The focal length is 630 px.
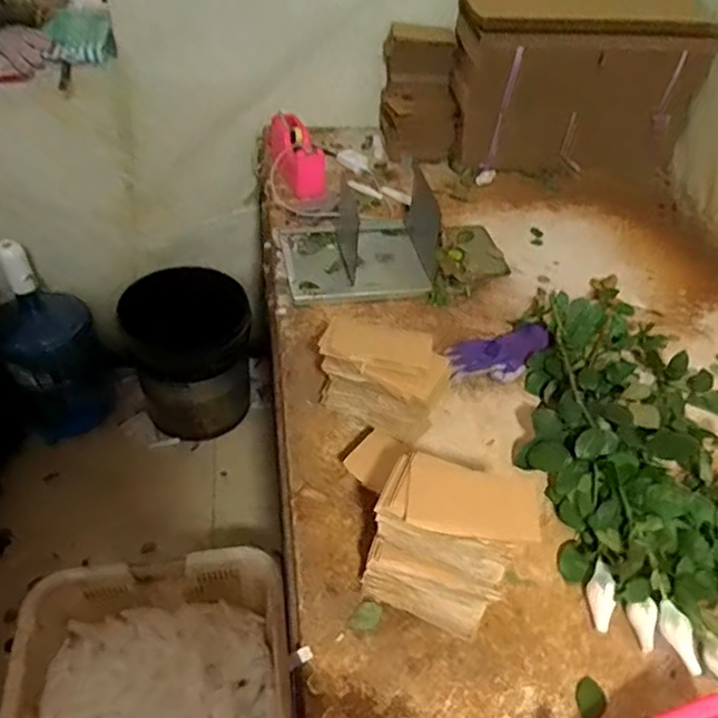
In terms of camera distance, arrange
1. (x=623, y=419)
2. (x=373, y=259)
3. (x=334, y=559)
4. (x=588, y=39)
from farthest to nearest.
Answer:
(x=588, y=39) → (x=373, y=259) → (x=623, y=419) → (x=334, y=559)

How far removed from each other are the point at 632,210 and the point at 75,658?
1518 mm

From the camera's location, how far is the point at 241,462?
1879 millimetres

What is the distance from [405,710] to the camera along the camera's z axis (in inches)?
26.26

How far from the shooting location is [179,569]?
1.240 meters

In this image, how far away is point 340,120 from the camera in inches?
64.28

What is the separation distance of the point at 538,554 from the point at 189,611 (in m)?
0.829

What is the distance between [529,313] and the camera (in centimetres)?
117.5

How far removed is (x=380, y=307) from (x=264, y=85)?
75.0cm

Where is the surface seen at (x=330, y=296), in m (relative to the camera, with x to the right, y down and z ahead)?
(-0.051, -0.111, 1.148)

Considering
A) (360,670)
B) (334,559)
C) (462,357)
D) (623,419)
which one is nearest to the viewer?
(360,670)

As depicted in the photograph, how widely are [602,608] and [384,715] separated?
0.963 feet

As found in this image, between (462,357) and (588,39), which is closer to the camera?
(462,357)

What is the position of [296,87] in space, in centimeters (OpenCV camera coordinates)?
(-14.9, -65.5, 156.6)

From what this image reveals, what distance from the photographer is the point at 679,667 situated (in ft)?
2.343

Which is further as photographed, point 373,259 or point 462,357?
point 373,259

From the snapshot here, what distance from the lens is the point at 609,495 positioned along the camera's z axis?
33.16 inches

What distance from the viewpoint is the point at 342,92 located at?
1587 millimetres

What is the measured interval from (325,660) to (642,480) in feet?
1.565

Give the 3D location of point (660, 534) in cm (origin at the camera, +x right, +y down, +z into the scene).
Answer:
(38.4, 22.4, 78.7)

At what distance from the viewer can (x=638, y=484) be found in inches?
32.92

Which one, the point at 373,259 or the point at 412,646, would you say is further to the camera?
the point at 373,259

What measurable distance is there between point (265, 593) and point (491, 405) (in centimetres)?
65.7
